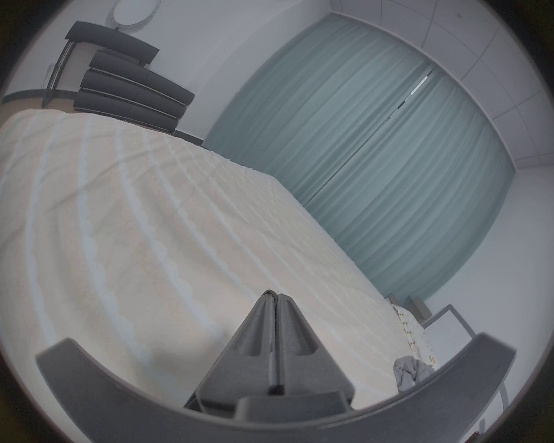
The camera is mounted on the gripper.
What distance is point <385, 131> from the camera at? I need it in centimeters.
104.6 cm.
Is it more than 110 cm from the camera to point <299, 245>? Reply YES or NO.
NO
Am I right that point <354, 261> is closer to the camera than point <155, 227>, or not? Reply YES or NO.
NO
